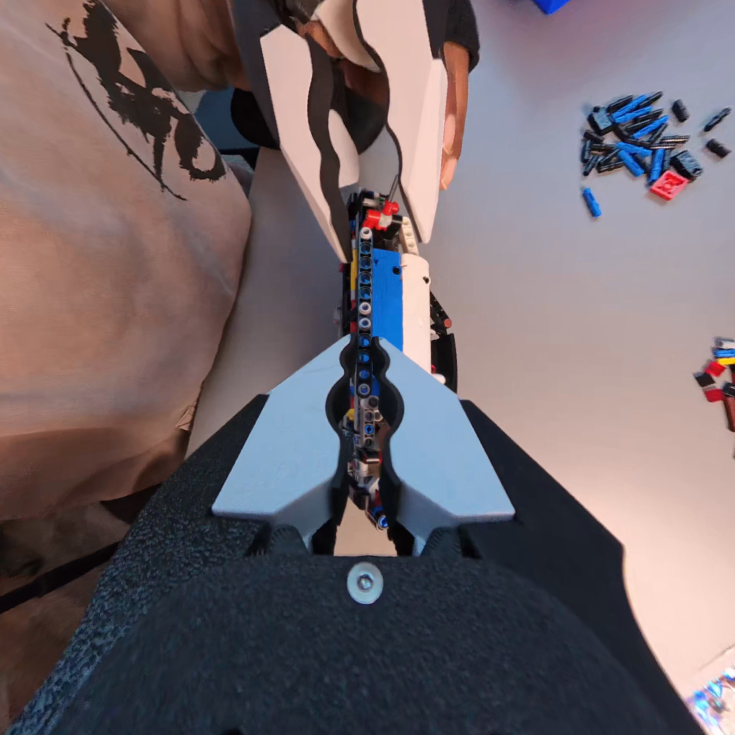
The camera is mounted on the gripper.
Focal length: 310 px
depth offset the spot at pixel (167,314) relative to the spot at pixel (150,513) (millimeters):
214
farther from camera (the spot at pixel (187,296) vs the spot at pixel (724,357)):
spot at pixel (187,296)
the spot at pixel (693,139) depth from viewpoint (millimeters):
229
